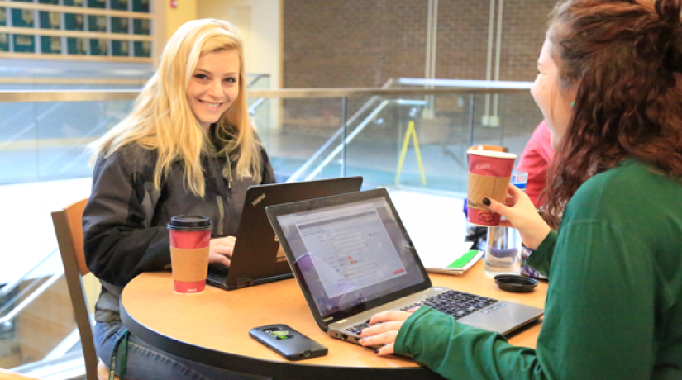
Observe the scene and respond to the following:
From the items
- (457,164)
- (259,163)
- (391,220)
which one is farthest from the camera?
(457,164)

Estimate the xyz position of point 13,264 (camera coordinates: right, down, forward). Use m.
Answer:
(-1.49, 0.34, 2.97)

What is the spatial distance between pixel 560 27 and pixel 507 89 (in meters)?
5.41

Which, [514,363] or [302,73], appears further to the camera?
[302,73]

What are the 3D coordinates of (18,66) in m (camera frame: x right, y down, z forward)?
(-4.30, -1.65, 8.71)

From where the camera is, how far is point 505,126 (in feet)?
21.2

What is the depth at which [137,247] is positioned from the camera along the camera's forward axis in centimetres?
165

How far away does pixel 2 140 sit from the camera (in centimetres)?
319

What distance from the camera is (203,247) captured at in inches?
55.8

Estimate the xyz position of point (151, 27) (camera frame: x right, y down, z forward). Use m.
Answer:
(-2.88, -2.48, 9.95)

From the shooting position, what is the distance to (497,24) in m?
8.91

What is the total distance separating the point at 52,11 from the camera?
29.6 ft

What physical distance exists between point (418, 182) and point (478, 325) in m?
5.53

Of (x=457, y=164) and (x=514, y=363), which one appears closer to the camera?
(x=514, y=363)

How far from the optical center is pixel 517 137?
21.7 ft

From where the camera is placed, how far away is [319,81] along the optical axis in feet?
35.6

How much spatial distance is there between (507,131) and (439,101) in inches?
33.6

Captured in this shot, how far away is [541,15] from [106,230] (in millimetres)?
7807

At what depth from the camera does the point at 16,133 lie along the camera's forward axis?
3482 millimetres

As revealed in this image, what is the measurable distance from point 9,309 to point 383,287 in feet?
7.26

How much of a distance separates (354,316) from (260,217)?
0.34m

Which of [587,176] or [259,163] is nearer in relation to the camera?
[587,176]

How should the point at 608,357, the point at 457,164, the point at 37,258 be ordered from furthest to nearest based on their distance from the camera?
1. the point at 457,164
2. the point at 37,258
3. the point at 608,357
